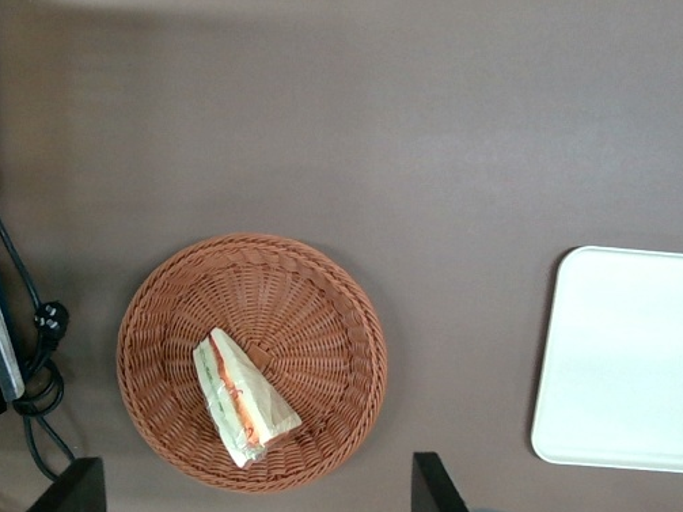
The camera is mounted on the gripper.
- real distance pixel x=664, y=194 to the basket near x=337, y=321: 39.2 cm
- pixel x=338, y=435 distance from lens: 59.4 cm
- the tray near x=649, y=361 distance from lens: 61.9 cm
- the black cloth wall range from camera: not found
